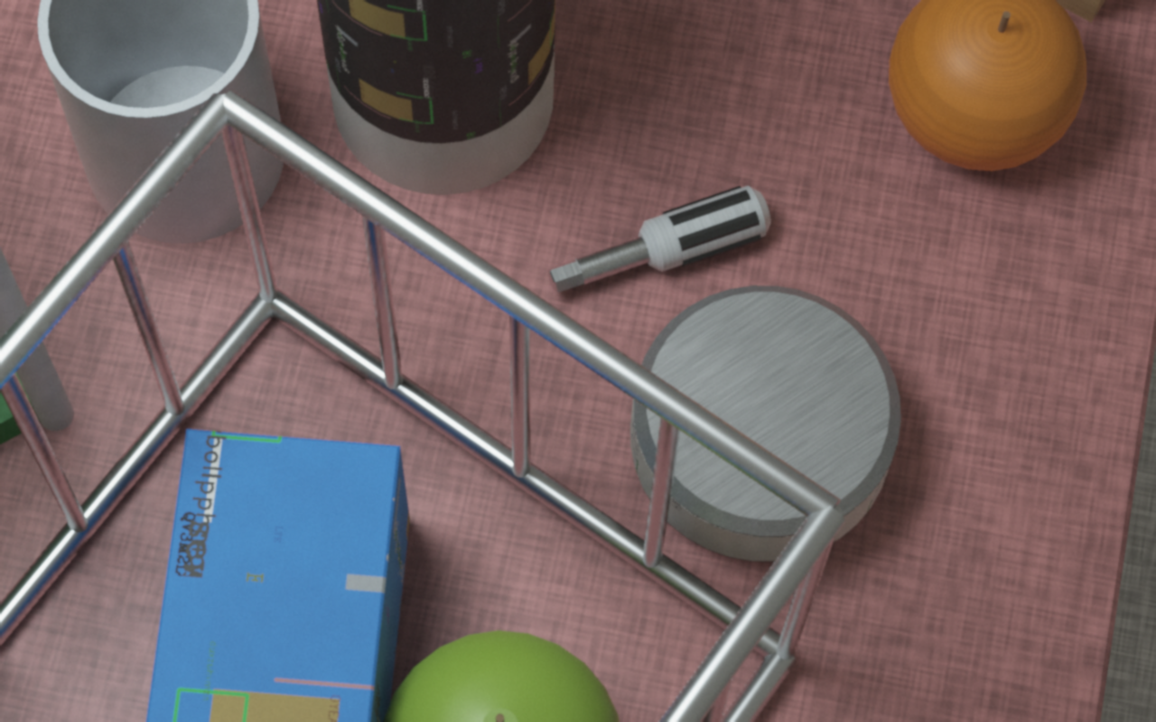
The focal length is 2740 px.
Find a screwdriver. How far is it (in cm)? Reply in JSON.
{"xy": [676, 238], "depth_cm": 90.5}
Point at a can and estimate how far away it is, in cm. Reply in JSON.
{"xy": [778, 399], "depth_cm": 86.6}
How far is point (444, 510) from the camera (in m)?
0.888
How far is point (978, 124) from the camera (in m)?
0.890
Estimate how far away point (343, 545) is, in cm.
80.9
